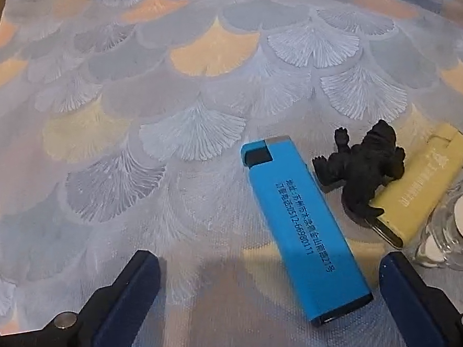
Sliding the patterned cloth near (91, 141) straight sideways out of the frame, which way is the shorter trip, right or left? left
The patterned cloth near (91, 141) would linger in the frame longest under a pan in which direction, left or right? left
